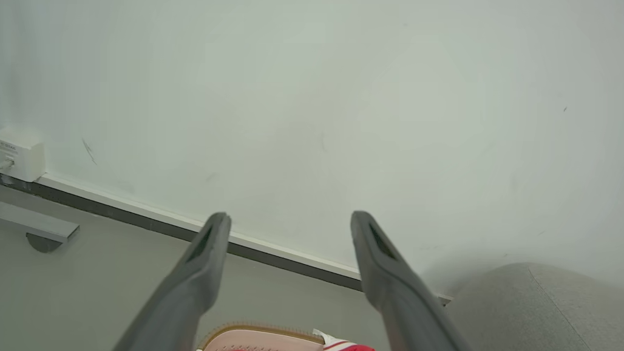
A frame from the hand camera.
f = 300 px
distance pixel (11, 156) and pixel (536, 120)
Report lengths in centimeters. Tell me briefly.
Roughly 108 cm in a straight line.
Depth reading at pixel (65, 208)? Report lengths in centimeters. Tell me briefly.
It's roughly 64 cm from the lens.
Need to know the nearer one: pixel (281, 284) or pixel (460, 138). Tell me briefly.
Pixel (460, 138) is nearer.
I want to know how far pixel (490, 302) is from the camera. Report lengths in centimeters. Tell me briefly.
Close to 61 cm.
